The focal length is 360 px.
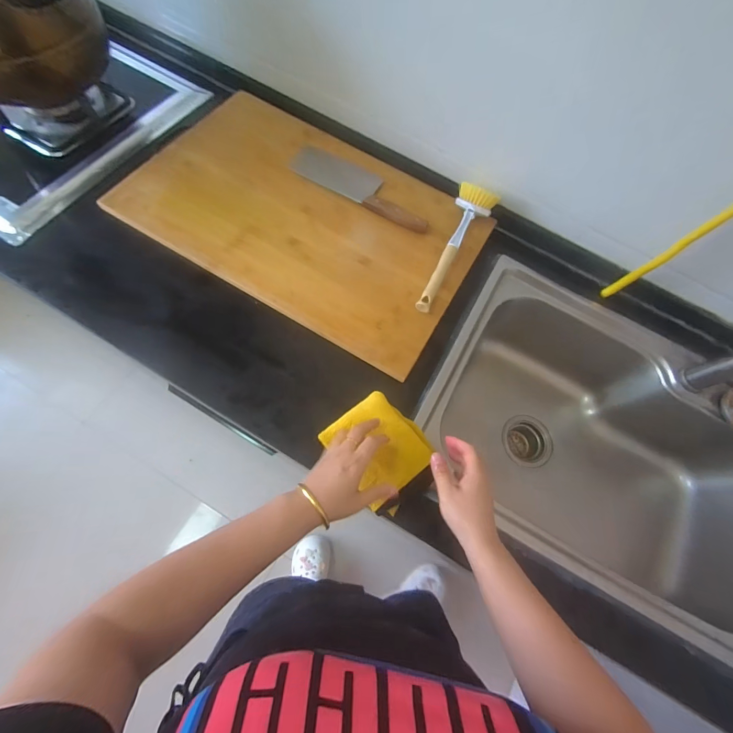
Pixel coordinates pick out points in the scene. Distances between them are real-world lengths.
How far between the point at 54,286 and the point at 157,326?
0.648 feet

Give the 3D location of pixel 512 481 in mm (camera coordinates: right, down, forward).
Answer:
(321, 253, 798)

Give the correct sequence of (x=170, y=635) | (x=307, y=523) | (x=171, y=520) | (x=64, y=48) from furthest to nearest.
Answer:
(x=171, y=520), (x=64, y=48), (x=307, y=523), (x=170, y=635)

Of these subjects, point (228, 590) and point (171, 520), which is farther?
point (171, 520)

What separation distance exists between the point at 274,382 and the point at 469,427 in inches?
18.18

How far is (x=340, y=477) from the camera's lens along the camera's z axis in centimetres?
40.5

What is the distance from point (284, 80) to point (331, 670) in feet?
3.218

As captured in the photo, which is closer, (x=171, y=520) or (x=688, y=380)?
(x=688, y=380)

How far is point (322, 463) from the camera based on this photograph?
42.5 centimetres

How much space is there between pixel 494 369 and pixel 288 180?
0.566 meters

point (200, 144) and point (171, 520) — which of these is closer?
point (200, 144)

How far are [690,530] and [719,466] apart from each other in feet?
0.459

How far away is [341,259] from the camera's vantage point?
625 millimetres

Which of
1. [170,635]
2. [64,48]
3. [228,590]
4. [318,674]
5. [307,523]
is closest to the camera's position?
[318,674]

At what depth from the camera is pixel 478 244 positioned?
0.681 m

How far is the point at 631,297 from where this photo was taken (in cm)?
68.5

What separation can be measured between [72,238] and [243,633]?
68.7 cm

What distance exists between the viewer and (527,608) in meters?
0.341

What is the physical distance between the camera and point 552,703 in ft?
0.994

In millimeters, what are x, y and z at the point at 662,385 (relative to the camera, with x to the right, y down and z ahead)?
(526, 34, 644)

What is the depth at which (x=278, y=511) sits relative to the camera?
37.6 centimetres

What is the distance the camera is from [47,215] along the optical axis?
633 mm

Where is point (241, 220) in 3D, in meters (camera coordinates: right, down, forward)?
(-0.220, -0.255, 0.634)
